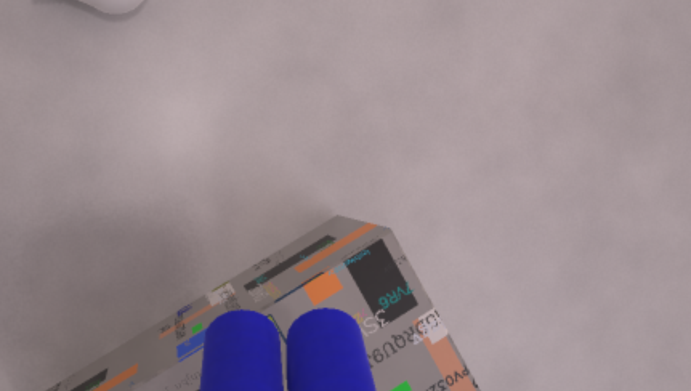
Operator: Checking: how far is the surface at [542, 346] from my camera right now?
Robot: Close to 265 millimeters.
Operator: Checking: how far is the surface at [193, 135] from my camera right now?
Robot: Close to 226 millimeters.
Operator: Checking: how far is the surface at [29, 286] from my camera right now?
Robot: Close to 213 millimeters.
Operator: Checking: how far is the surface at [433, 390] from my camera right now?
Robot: Close to 190 millimeters.
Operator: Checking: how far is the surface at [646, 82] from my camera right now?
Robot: Close to 272 millimeters.
